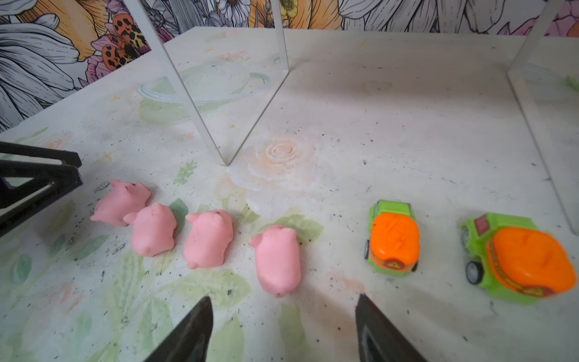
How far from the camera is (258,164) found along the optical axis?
0.721ft

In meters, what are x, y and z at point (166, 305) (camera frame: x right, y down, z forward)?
(-0.087, 0.079, 0.151)

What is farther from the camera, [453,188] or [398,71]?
[398,71]

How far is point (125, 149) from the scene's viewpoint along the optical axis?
28.2cm

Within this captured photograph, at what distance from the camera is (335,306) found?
132 millimetres

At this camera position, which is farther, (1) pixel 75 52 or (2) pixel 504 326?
(1) pixel 75 52

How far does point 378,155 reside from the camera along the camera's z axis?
199mm

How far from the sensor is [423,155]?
0.623ft

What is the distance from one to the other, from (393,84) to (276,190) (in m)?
0.21

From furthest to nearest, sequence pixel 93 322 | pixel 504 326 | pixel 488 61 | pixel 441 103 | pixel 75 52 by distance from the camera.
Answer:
1. pixel 75 52
2. pixel 488 61
3. pixel 441 103
4. pixel 93 322
5. pixel 504 326

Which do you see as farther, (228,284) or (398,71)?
(398,71)

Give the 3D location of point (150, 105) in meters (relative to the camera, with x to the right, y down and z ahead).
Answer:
(-0.229, -0.138, 0.348)

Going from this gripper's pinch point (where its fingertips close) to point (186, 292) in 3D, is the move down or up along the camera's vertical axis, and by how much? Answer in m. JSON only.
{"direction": "down", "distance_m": 0.021}

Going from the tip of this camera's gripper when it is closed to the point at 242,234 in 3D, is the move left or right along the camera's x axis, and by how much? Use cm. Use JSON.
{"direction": "left", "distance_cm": 3.5}

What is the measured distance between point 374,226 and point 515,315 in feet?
0.29

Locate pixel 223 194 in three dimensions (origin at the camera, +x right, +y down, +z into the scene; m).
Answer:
(-0.061, 0.004, 0.203)

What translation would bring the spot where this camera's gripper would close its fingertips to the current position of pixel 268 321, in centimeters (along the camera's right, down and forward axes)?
(-0.9, 3.0, 3.9)

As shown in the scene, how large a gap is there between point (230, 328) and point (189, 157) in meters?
0.18

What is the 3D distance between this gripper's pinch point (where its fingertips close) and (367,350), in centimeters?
3.8

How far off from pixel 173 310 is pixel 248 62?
0.39 m

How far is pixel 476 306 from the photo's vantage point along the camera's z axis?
0.12 m

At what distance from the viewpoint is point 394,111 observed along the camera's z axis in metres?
0.23

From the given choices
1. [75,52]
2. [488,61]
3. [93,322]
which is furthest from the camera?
[75,52]

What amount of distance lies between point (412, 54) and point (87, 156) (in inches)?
19.23

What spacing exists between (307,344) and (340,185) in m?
0.12

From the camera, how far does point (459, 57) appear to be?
0.27 m

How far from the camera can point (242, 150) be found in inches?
9.35
